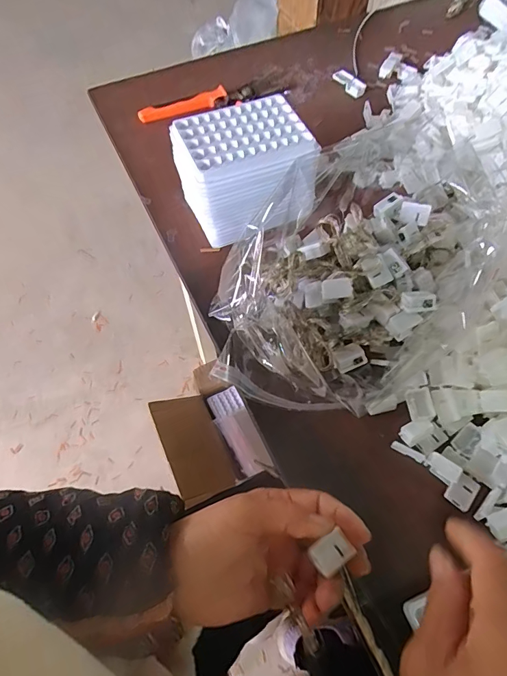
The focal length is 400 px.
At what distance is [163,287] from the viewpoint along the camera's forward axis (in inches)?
51.27

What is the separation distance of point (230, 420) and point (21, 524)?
24.56 inches

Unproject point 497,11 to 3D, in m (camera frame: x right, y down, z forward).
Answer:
(0.423, -0.567, 0.698)

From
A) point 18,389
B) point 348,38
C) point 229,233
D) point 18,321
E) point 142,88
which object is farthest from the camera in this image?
point 18,321

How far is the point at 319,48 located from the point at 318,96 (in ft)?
0.466

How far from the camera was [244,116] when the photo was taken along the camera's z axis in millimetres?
417

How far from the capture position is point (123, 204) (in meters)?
1.476

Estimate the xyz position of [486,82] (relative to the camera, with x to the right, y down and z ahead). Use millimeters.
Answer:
(278, -304, 479)

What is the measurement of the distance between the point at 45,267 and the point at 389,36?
47.62 inches

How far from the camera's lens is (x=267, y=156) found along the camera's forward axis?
39.8 centimetres

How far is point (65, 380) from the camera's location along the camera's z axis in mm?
1154

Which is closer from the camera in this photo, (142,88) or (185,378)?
(142,88)

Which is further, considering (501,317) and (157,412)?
(157,412)

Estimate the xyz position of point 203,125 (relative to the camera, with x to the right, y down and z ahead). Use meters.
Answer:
(-0.050, -0.215, 0.408)

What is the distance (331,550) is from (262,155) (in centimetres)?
34.8

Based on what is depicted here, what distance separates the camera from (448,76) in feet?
1.690

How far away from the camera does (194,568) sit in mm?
249

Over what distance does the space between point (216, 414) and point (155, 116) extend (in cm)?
59.7

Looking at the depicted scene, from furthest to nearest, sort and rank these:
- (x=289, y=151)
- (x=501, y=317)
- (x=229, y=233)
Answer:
(x=229, y=233) > (x=289, y=151) > (x=501, y=317)

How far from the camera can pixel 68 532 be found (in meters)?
0.276

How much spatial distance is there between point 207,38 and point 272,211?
4.784 feet

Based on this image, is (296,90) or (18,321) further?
(18,321)

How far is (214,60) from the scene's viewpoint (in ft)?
2.017
